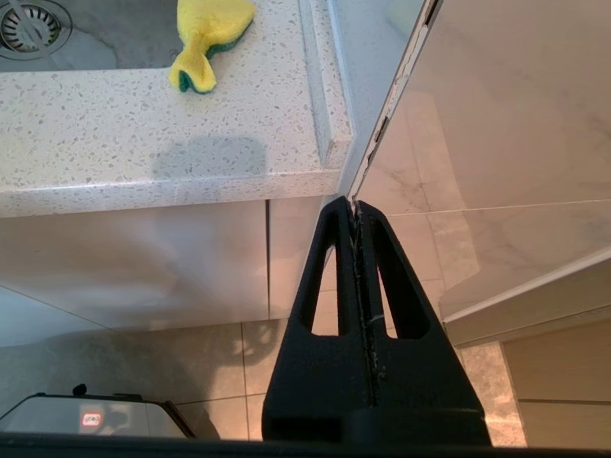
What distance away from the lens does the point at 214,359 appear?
1.03 m

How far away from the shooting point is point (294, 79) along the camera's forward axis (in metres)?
0.33

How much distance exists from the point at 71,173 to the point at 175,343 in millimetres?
841

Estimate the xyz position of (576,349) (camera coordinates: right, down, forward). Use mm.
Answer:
(546, 243, 810)

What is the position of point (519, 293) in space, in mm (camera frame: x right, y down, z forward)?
(395, 119, 749)

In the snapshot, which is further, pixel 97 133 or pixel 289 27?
pixel 289 27

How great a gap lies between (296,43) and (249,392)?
873 mm

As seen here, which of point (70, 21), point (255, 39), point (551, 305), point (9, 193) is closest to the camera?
point (9, 193)

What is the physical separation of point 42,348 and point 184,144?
0.98 metres

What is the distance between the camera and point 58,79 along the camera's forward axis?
311 millimetres

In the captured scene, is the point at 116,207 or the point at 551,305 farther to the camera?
the point at 551,305

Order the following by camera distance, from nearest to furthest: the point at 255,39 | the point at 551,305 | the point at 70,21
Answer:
1. the point at 255,39
2. the point at 70,21
3. the point at 551,305

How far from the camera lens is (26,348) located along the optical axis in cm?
101.8

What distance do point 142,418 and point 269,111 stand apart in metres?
0.71

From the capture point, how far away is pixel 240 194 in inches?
12.46

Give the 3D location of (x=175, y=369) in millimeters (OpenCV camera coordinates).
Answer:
(-320, 348, 1018)

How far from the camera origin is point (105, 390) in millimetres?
994

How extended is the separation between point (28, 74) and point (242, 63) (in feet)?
0.53

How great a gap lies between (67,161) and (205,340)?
2.736ft

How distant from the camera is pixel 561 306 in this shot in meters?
0.70

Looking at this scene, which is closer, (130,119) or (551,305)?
(130,119)

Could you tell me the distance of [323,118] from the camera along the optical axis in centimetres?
30.0

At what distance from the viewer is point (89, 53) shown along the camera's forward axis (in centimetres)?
58.4
